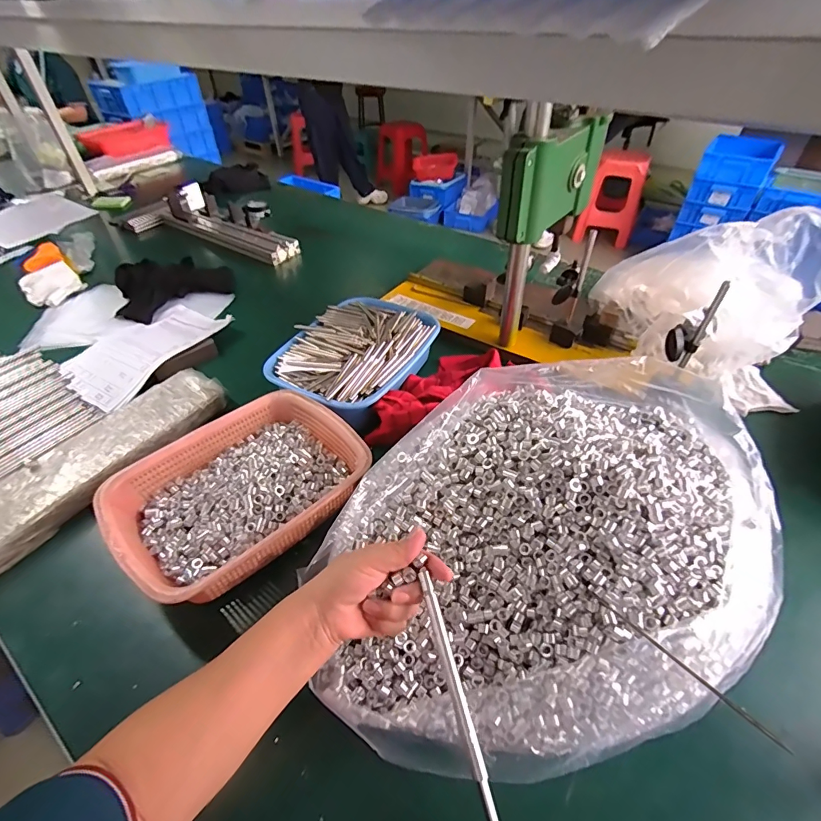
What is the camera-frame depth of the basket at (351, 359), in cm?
73.2
